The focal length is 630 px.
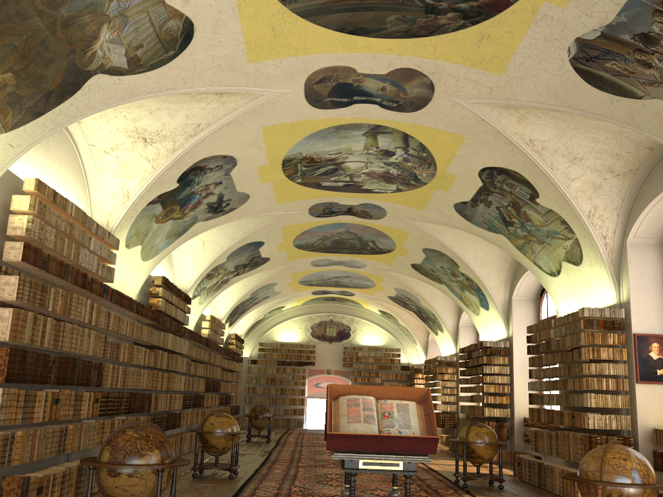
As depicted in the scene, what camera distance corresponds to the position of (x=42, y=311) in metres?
9.96

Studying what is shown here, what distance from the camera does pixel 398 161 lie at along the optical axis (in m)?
15.2

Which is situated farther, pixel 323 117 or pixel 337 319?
pixel 337 319

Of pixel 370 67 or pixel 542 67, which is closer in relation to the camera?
pixel 542 67

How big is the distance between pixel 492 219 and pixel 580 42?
769 centimetres

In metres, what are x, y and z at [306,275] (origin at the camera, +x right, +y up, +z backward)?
(-1.17, -1.29, -29.64)

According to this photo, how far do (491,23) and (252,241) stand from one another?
13.1m

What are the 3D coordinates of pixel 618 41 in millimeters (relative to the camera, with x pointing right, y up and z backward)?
(3959, 2855, -8754)

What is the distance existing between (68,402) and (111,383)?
2.22 metres

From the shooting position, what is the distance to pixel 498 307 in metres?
21.0

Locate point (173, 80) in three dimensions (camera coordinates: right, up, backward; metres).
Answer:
(-2.55, 2.71, -10.23)

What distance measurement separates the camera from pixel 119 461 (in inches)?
280

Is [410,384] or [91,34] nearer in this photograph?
[91,34]

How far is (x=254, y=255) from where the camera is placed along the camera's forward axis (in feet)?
75.5

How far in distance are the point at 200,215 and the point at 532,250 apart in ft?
28.3

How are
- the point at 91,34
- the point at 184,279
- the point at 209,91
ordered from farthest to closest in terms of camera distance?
the point at 184,279 > the point at 209,91 > the point at 91,34

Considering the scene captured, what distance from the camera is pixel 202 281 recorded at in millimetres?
21602

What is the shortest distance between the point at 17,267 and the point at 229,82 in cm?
458

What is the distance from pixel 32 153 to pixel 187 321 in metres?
10.5

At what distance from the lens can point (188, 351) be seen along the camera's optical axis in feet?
67.2

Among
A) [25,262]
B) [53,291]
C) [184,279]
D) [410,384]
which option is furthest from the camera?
[410,384]

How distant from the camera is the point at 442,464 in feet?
60.8

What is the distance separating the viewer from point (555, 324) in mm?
14648
